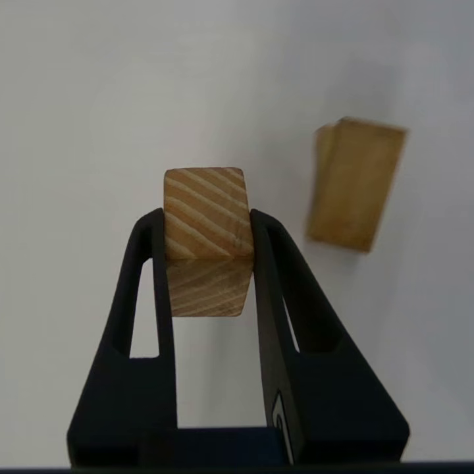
What gripper opening do I need for the small light-wood wedge? Measure in mm. Just the number. Answer: 24
Figure out the length of the small light-wood wedge. Measure in mm. Just the number. Answer: 46
the depth at the small light-wood wedge? Measure in mm. Just the number. Answer: 117
